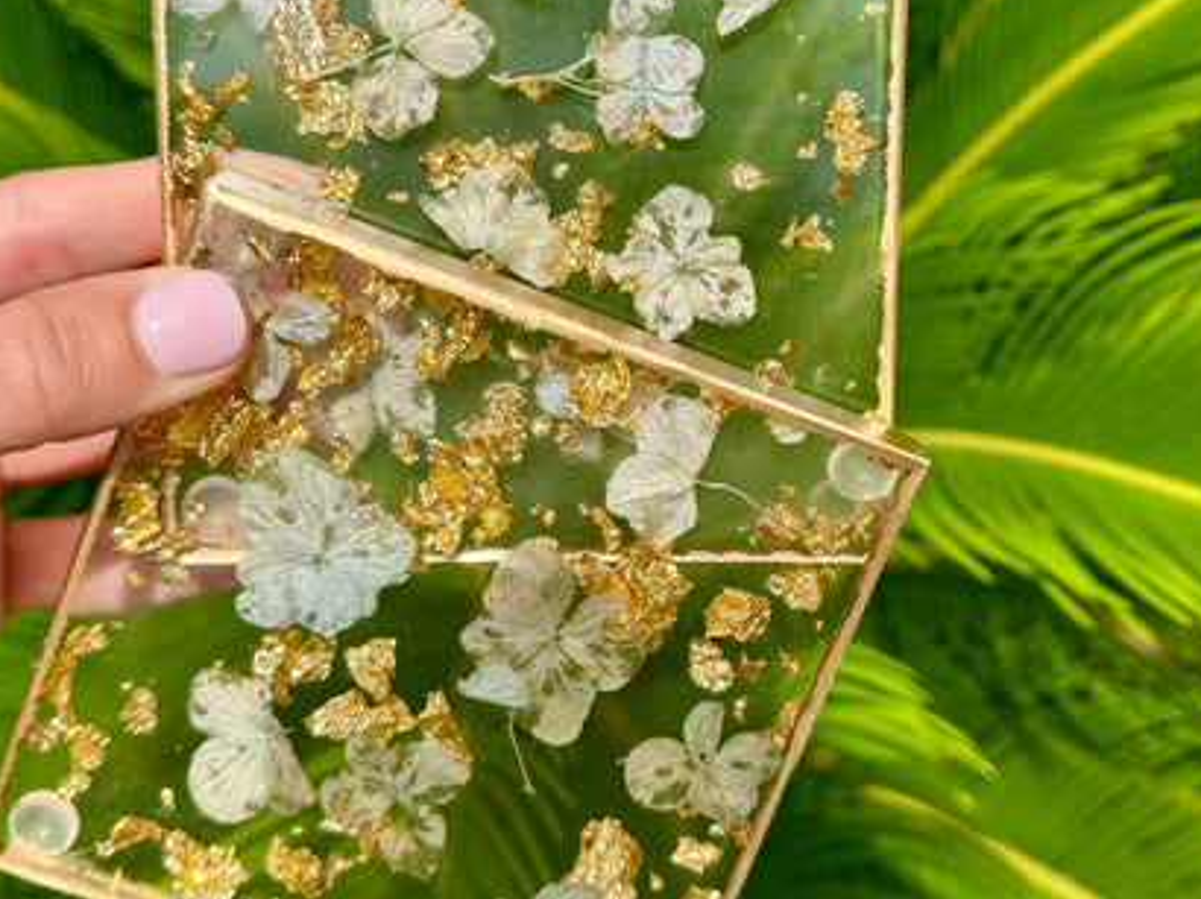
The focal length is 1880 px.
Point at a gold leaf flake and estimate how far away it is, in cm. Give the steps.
Pixel: (62, 710)
Edges: (74, 771), (83, 622)
Size in the image = √((83 - 74)² + (771 - 622)²) = 149 px
Physical size ≈ 2.0 cm
Depth = focal length · physical size / size in the image = 1880 · 2.0 / 149 = 25.2 cm
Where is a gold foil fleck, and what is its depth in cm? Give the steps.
Pixel: (186, 862)
Edges: (115, 827), (238, 891)
Size in the image = √((238 - 115)² + (891 - 827)²) = 139 px
Physical size ≈ 1.9 cm
Depth = focal length · physical size / size in the image = 1880 · 1.9 / 139 = 25.7 cm
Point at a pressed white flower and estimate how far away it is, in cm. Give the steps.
Pixel: (549, 645)
Edges: (522, 543), (575, 739)
Size in the image = √((575 - 522)² + (739 - 543)²) = 203 px
Physical size ≈ 2.8 cm
Depth = focal length · physical size / size in the image = 1880 · 2.8 / 203 = 25.9 cm
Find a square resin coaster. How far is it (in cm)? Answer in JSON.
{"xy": [443, 639], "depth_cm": 25.8}
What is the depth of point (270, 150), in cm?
25.0
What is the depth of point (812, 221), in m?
0.255
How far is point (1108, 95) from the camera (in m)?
0.308
